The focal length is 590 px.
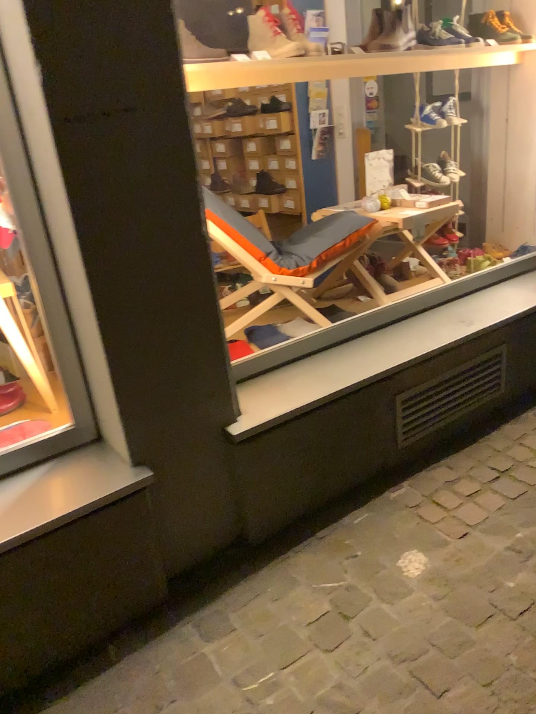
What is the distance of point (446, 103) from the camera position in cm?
303

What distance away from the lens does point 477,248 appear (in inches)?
128

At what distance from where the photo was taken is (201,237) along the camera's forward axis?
1.59 metres

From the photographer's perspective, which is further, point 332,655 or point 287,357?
point 287,357

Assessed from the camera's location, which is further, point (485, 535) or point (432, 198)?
point (432, 198)

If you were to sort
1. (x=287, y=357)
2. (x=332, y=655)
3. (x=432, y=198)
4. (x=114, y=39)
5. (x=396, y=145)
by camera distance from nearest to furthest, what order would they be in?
1. (x=114, y=39)
2. (x=332, y=655)
3. (x=287, y=357)
4. (x=432, y=198)
5. (x=396, y=145)

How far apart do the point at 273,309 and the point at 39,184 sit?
3.87ft

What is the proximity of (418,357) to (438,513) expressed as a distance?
21.5 inches

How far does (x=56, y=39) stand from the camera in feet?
4.17

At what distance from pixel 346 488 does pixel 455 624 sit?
0.62 meters

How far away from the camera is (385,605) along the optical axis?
1.64 metres

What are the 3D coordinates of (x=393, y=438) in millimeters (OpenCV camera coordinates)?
(470, 329, 2188)

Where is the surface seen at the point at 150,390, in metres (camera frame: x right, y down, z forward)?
(-0.32, 0.11, 1.62)

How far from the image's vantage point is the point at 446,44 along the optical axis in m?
2.61

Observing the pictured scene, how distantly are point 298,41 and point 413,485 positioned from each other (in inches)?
66.4

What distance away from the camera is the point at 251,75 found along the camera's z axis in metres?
2.14

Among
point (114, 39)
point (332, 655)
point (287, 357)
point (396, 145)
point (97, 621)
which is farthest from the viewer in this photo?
point (396, 145)

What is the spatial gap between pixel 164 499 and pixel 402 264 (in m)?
2.05

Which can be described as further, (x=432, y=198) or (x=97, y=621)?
(x=432, y=198)

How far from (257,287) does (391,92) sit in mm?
1936

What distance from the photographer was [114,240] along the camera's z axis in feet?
4.75

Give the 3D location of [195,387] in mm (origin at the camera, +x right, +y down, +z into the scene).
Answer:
(-206, 111, 1703)

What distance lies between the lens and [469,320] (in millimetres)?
2367
